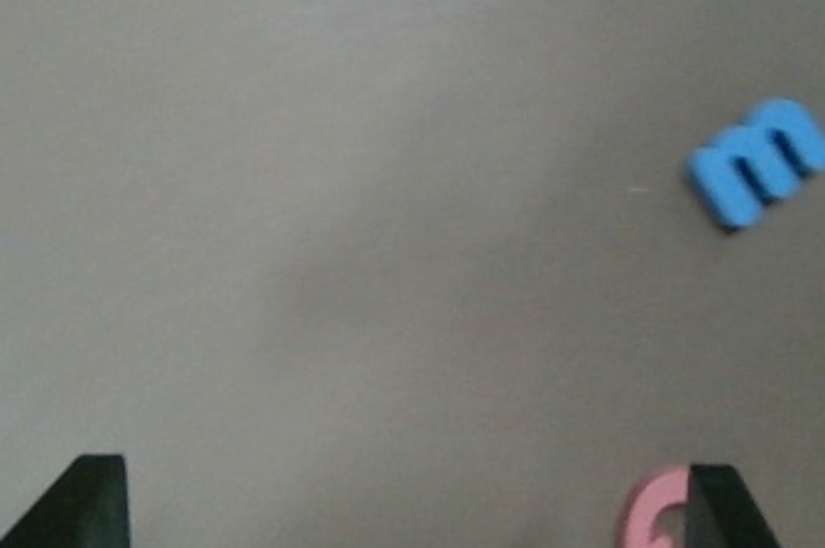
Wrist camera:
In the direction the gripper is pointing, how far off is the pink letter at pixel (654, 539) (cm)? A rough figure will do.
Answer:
About 8 centimeters
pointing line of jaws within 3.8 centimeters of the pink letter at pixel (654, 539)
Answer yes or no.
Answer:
No
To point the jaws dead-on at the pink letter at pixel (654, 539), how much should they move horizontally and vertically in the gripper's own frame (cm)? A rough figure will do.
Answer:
Right: 6 centimeters / down: 5 centimeters
